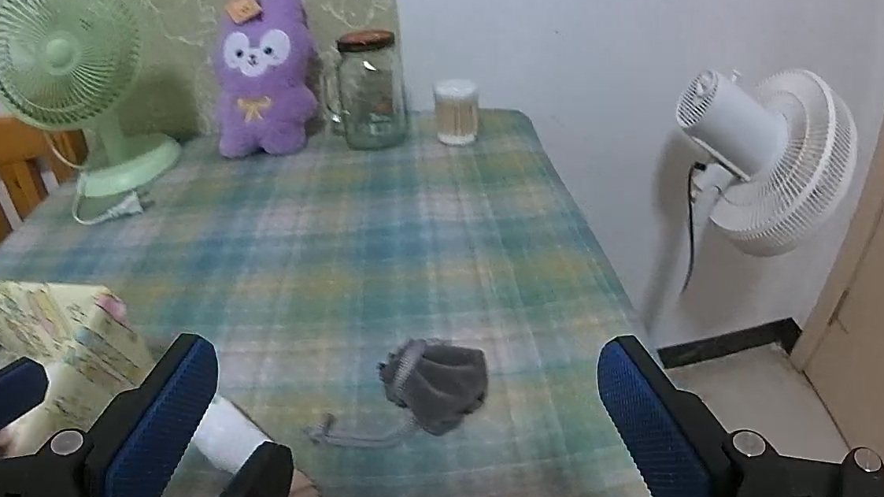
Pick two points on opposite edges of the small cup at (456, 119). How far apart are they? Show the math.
Physical size ≈ 8.1 cm
Edges: (456, 79), (456, 145)
Size in pixels = 145 − 79 = 66 px
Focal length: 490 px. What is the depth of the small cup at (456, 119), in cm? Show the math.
Depth = focal length × physical size ÷ size in pixels = 490 × 8.1 ÷ 66 = 60.1 cm
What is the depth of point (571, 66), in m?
0.676
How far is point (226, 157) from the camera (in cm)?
62.8
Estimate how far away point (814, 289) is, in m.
0.940
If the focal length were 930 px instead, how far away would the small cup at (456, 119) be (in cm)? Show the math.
Depth = focal length × physical size ÷ size in pixels = 930 × 8.1 ÷ 66 = 114.1 cm
